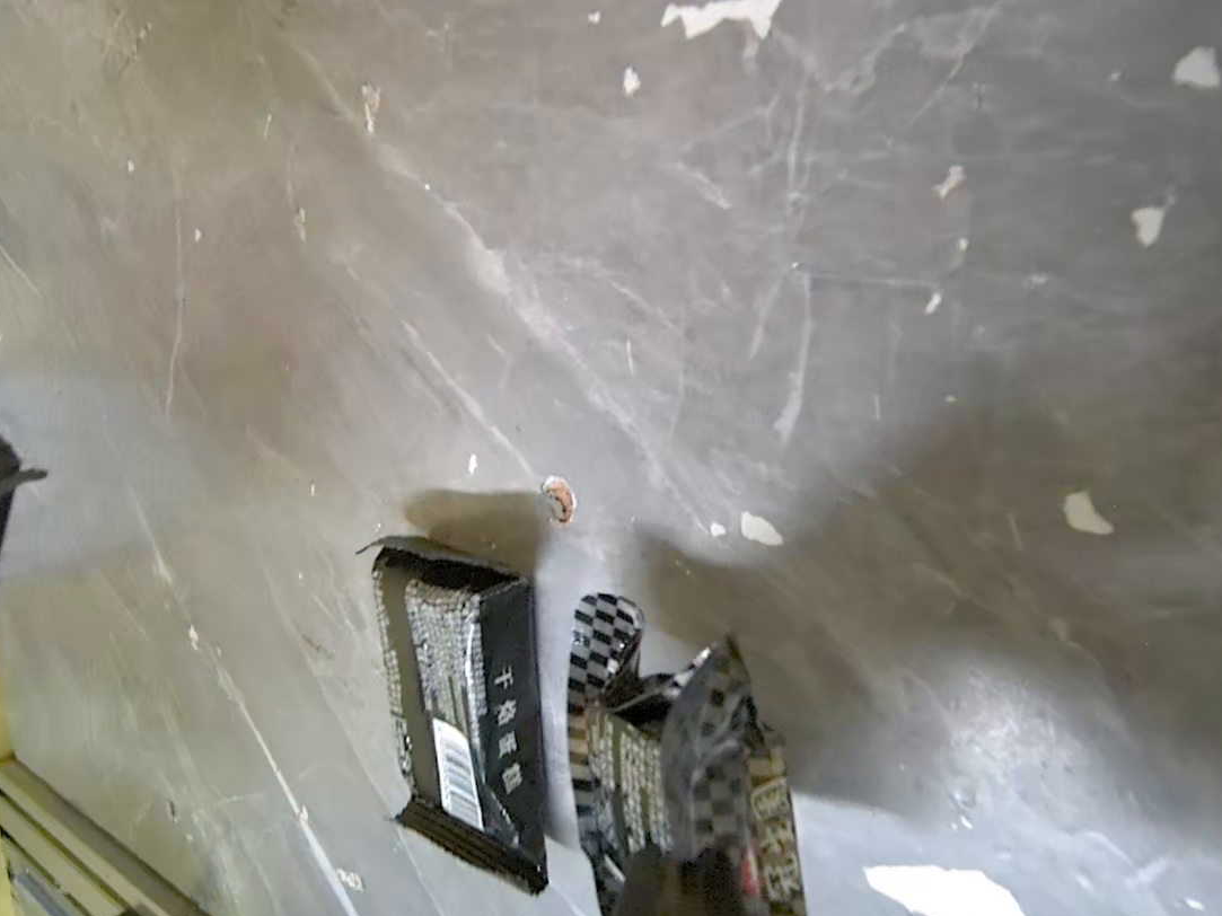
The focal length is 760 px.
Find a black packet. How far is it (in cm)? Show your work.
Pixel: (457, 623)
Edges: (450, 551), (471, 863)
Span in pixels = √((471 − 450)² + (863 − 551)²) = 313 px
Physical span ≈ 7.5 cm
Depth = focal length × physical span / span in pixels = 760 × 7.5 / 313 = 18.2 cm
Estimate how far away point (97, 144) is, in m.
0.279
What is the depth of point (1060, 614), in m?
0.117
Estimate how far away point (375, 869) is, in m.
0.242
